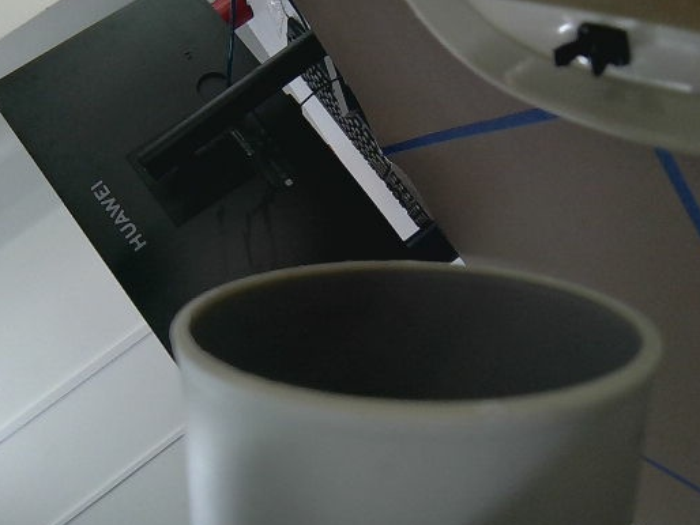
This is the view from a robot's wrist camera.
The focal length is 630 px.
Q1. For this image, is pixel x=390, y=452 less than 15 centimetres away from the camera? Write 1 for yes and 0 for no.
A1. 1

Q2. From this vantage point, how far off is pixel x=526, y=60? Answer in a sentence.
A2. Along the camera's viewing axis, pixel x=526, y=60 is 14.4 centimetres out.

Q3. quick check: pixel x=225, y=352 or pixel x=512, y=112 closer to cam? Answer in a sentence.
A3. Weighing pixel x=225, y=352 against pixel x=512, y=112 for camera distance, the nearer is pixel x=225, y=352.

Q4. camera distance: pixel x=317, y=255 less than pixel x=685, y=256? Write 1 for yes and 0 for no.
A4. 0

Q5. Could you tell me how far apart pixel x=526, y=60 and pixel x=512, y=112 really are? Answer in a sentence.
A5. A straight line from pixel x=526, y=60 to pixel x=512, y=112 would be 31.1 centimetres long.

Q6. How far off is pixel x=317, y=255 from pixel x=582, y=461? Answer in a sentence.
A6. The actual distance between pixel x=582, y=461 and pixel x=317, y=255 is close to 70.6 centimetres.

